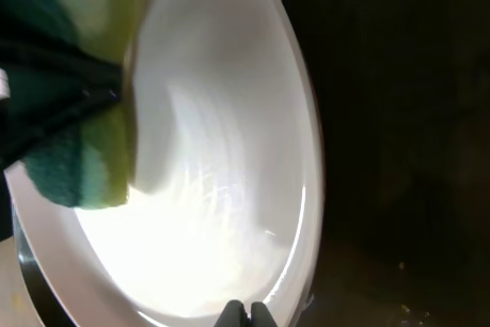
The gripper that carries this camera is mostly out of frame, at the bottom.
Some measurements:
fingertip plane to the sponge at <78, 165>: 0.054 m
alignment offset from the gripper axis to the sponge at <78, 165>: Left 0.065 m / up 0.025 m
